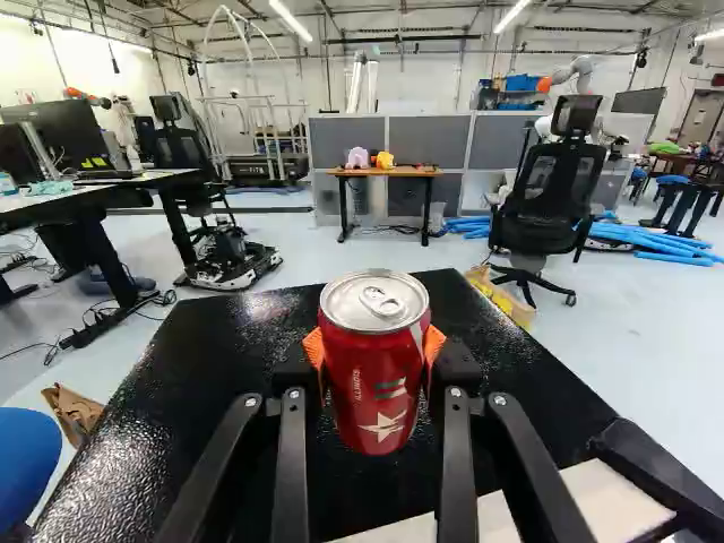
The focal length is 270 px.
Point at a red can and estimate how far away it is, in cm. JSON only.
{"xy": [373, 310], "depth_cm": 12.8}
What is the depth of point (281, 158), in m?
5.11
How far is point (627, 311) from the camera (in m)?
1.76
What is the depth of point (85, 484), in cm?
18.9
